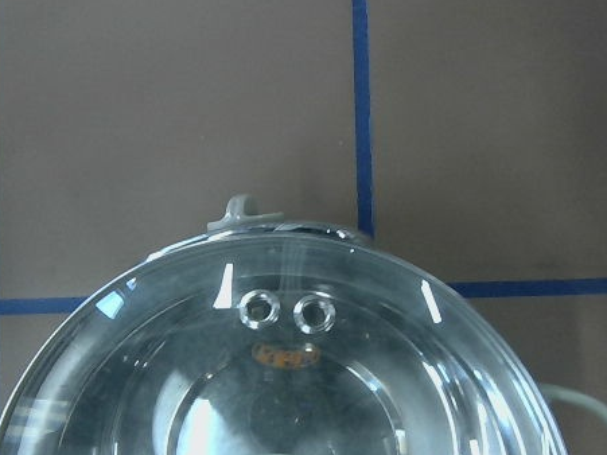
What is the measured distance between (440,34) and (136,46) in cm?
19.4

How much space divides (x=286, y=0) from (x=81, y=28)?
132mm

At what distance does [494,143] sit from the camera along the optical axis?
15.54 inches

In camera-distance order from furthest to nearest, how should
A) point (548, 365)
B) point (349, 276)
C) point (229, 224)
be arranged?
point (548, 365), point (229, 224), point (349, 276)

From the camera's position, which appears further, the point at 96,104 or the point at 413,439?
the point at 96,104

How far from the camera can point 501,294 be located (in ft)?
1.27

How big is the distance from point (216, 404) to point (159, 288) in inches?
2.88

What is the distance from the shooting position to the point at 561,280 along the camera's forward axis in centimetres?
38.6

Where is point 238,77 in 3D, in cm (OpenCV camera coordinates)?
(-4.1, -9.5, 40.2)

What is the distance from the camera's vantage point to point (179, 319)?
27.6 cm

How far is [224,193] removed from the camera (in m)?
0.40

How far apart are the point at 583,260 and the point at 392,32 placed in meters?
0.19

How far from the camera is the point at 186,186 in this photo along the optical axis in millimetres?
397

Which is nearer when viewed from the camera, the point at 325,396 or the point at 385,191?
the point at 325,396

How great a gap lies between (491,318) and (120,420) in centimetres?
22.9

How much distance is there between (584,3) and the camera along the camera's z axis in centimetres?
40.1

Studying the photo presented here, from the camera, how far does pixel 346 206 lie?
393 millimetres

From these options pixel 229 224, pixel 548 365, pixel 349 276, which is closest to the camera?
pixel 349 276

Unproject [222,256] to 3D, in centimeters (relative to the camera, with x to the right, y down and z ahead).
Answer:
(-3.4, 1.2, 26.5)

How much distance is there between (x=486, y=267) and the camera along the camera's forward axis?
38.8 centimetres

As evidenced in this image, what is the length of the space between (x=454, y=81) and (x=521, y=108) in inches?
1.80

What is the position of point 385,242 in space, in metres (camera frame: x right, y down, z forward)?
(0.052, 0.010, 0.391)
